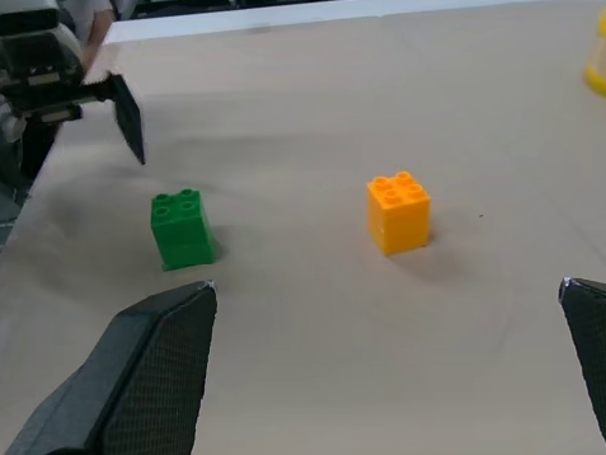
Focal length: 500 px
In a mirrored copy of this image, which would be further left, the green studded brick cube near (179,228) or the orange-yellow studded cube near (397,198)? the orange-yellow studded cube
Suppose the green studded brick cube near (179,228) is to be moved into the orange-yellow studded cube near (397,198)'s column of the photo. Is the needed shift toward the right? yes
